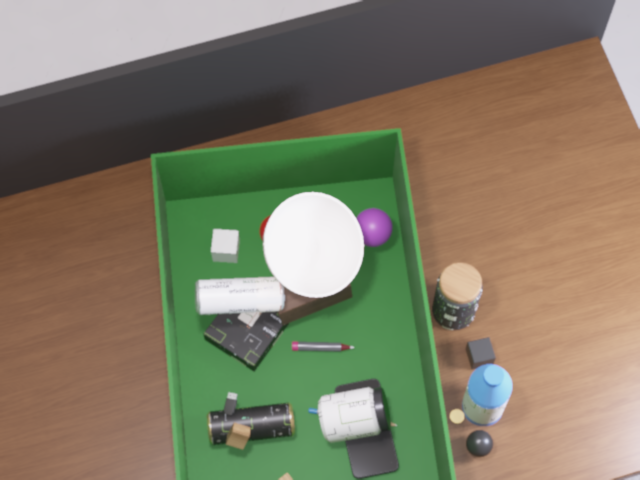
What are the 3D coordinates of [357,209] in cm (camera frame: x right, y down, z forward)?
(6.3, -5.2, 235.9)

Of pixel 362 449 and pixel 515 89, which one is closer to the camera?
pixel 362 449

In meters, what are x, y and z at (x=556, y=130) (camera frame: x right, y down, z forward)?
(0.410, -0.190, 2.421)

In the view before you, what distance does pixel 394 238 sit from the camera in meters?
2.338

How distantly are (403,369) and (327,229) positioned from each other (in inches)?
10.23

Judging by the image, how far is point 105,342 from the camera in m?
2.270

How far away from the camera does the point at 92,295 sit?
2302mm

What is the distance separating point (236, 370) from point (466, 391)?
37.3 centimetres

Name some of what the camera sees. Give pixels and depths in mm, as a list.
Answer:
- can [238, 295]: 2131 mm
- cube [480, 353]: 2223 mm

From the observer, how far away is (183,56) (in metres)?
2.146

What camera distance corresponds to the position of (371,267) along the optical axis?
2317mm

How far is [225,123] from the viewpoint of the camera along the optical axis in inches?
93.36

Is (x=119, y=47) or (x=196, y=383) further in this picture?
(x=119, y=47)

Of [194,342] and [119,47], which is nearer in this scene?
[194,342]

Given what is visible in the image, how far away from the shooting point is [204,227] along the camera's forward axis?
234.6 centimetres

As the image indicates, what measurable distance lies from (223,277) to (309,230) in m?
0.194

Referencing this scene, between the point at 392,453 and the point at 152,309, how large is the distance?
460mm

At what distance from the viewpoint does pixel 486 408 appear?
6.962 ft
